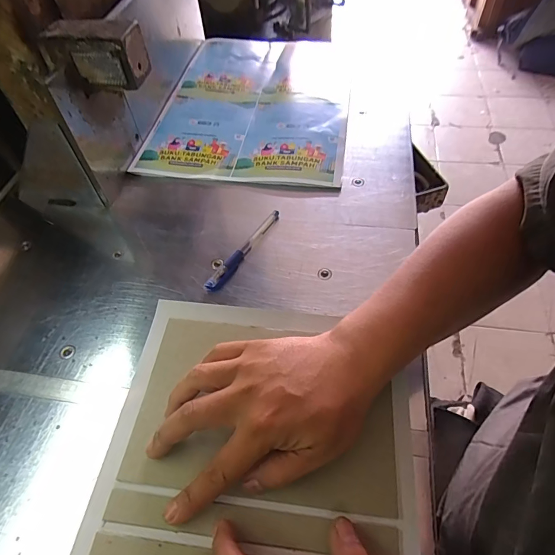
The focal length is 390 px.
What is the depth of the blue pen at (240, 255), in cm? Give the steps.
Edge pixels: (278, 211), (207, 291)
True size parallel to the image plane ≈ 13.7 cm
Size in the image = √((278 - 207)² + (291 - 211)²) = 107 px
Distance = focal length × true size / size in the image = 390 × 13.7 / 107 = 49.9 cm
